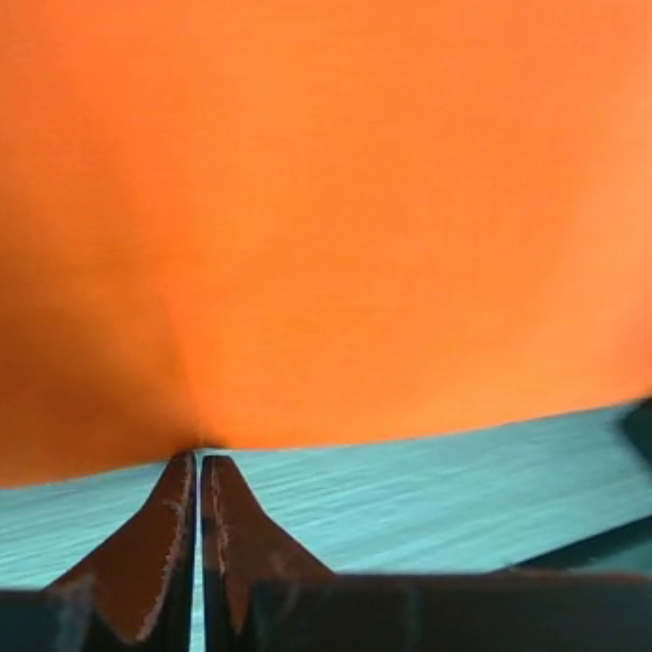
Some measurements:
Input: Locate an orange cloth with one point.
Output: (331, 180)
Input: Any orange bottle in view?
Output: no
